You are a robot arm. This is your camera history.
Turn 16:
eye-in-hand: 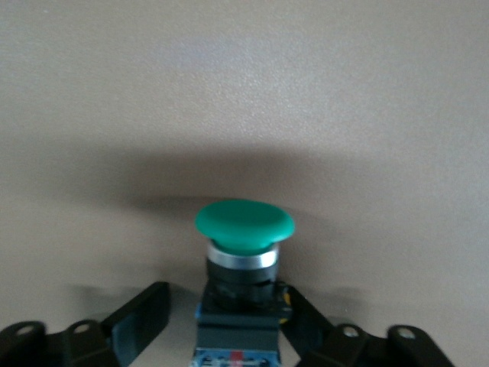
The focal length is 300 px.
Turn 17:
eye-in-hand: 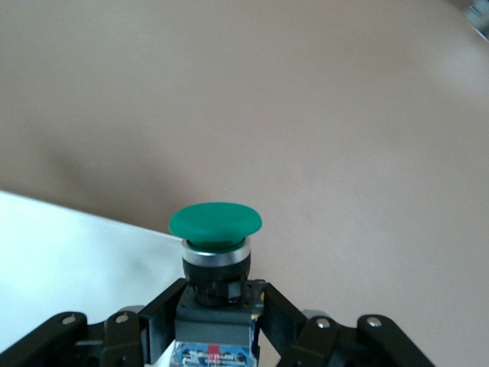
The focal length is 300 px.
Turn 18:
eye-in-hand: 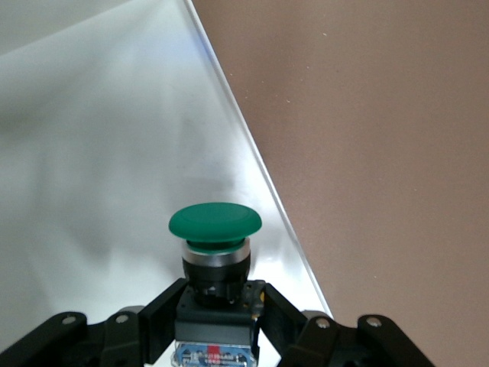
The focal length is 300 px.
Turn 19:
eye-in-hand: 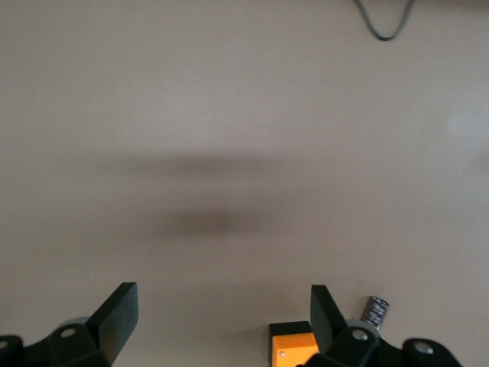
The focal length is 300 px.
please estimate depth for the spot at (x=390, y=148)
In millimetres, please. around 471 millimetres
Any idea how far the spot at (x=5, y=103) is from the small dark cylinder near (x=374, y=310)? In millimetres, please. around 637 millimetres
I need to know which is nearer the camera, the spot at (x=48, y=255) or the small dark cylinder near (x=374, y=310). the spot at (x=48, y=255)
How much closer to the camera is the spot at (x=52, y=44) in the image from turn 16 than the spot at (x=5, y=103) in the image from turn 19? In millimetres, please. 264 millimetres
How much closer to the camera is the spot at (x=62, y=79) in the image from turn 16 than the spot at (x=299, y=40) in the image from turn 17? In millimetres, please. 245 millimetres
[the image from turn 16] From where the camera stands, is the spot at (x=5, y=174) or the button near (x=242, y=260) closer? the button near (x=242, y=260)
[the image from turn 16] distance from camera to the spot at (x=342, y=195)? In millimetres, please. around 133 millimetres
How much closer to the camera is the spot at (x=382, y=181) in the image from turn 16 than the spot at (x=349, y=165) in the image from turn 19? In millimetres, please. 335 millimetres
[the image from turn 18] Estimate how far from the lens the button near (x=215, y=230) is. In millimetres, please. around 128 millimetres
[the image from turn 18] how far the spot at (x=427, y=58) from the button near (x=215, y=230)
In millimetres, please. around 236 millimetres
